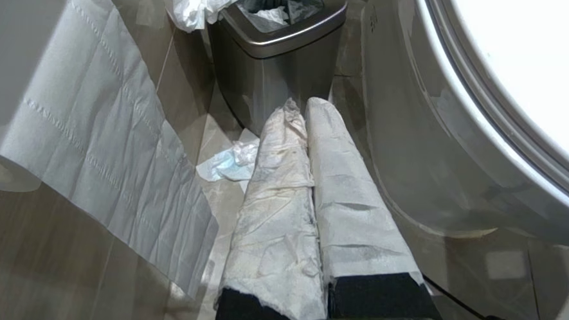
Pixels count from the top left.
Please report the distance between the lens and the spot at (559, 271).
Somewhere near 73 centimetres.

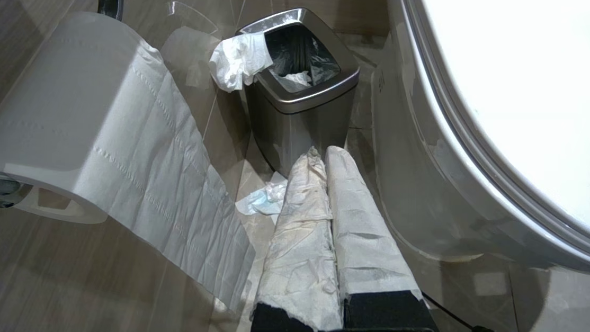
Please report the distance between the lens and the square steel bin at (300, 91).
Somewhere near 60 centimetres.

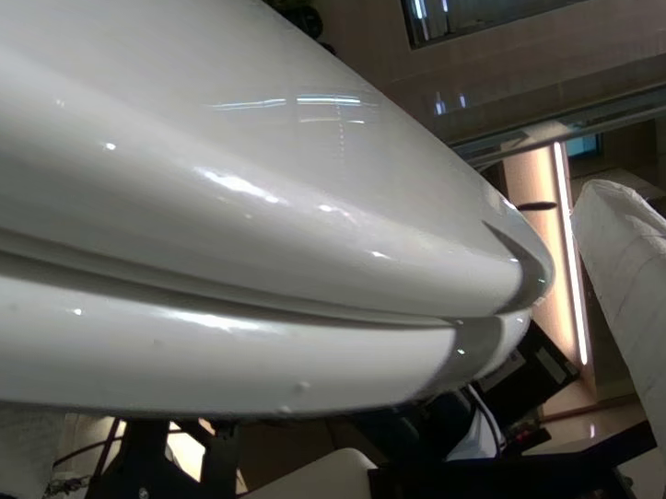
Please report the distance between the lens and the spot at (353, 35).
Somewhere near 152 centimetres.

